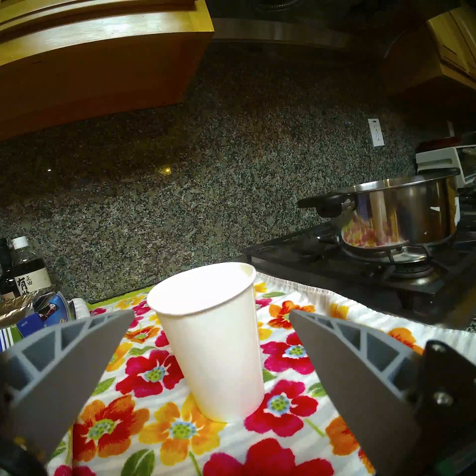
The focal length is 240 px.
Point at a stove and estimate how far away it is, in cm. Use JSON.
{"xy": [404, 275], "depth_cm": 28.1}
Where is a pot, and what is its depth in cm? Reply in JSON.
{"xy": [380, 216], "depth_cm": 29.7}
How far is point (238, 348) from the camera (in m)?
0.157
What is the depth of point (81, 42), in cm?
30.7
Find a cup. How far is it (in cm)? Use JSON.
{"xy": [203, 338], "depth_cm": 14.9}
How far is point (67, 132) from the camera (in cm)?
55.0
